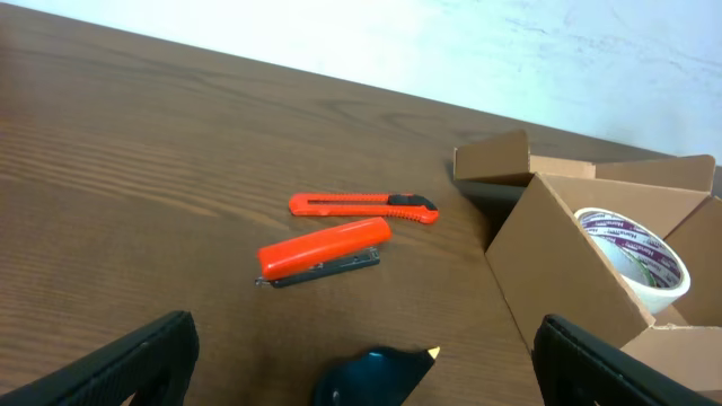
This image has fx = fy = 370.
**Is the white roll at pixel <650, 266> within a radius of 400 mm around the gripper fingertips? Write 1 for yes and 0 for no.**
1

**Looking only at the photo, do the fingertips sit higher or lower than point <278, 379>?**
higher

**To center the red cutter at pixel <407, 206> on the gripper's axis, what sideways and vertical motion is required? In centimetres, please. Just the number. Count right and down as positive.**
(+4.3, +8.9)

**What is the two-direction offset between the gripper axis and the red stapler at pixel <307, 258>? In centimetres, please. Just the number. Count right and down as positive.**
(-4.0, +8.0)

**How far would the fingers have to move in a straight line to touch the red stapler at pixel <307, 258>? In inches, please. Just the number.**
6.8

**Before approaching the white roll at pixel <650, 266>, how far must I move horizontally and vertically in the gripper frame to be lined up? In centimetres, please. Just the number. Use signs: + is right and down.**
(+23.3, +10.3)

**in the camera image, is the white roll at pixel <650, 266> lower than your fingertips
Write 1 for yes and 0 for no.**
0

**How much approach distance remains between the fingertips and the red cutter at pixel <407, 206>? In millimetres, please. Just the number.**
252

